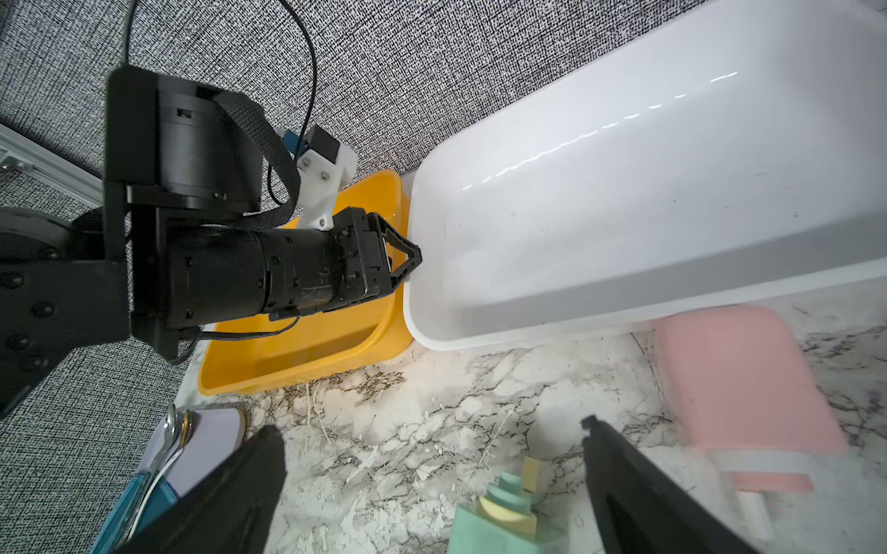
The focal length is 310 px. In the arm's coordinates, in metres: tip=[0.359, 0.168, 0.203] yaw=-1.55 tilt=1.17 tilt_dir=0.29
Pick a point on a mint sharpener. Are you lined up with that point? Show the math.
Mint sharpener: at (504, 523)
Going straight down, the gripper lands at: (571, 486)
Error right in the picture ≈ -0.025 m
Error up in the picture ≈ -0.019 m
Picture right, in the arm's axes = (cos(yaw), sin(yaw)) = (cos(-1.55), sin(-1.55)) = (0.021, -1.000)
Picture up, in the arm's axes = (-sin(yaw), cos(yaw)) = (1.000, 0.021)
Move = error right × picture right + error up × picture up = -0.025 × (0.021, -1.000) + (-0.019) × (1.000, 0.021) = (-0.020, 0.025) m
Goal = tip + move = (0.359, 0.168) + (-0.020, 0.025) = (0.339, 0.193) m
Length of the move = √((-0.020)² + 0.025²) = 0.032 m
Lined up (within 0.02 m)? 0.032 ≥ 0.02, so no
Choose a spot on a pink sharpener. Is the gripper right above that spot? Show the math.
Pink sharpener: at (739, 394)
Going straight down, the gripper lands at: (571, 486)
Error right in the picture ≈ 0.100 m
Error up in the picture ≈ 0.028 m
Picture right, in the arm's axes = (cos(yaw), sin(yaw)) = (cos(-1.55), sin(-1.55)) = (0.021, -1.000)
Picture up, in the arm's axes = (-sin(yaw), cos(yaw)) = (1.000, 0.021)
Move = error right × picture right + error up × picture up = 0.100 × (0.021, -1.000) + 0.028 × (1.000, 0.021) = (0.030, -0.099) m
Goal = tip + move = (0.359, 0.168) + (0.030, -0.099) = (0.389, 0.069) m
Length of the move = √(0.030² + (-0.099)²) = 0.103 m
Lined up (within 0.02 m)? 0.103 ≥ 0.02, so no
